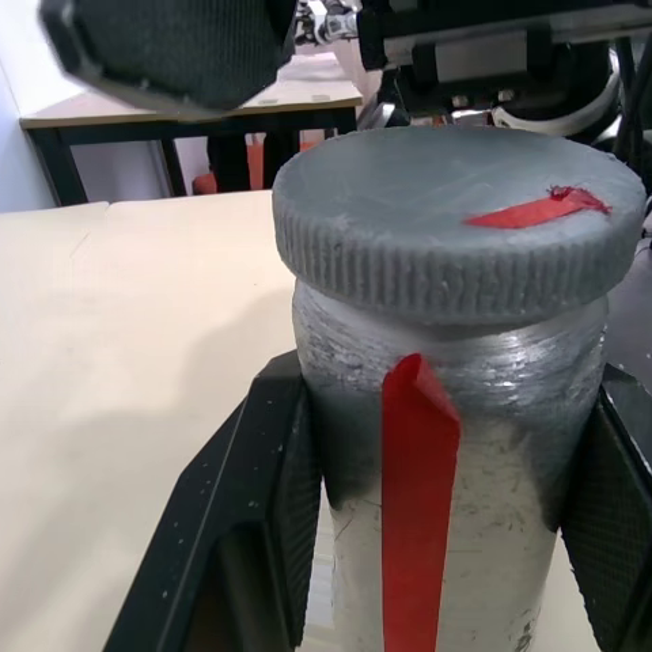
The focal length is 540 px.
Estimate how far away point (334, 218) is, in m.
0.060
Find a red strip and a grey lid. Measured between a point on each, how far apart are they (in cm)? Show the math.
Red strip: pixel (420, 420), depth ~ 6.3 cm
Grey lid: pixel (375, 204), depth ~ 6.3 cm
Offset in the image plane ~ 2.6 cm
Depth offset = 6.3 - 6.3 = 0.0 cm
Distance = sqrt(offset in the image plane**2 + depth offset**2) = sqrt(2.6**2 + 0.0**2) = 2.6 cm
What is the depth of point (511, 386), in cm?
6.3
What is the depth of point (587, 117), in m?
0.288
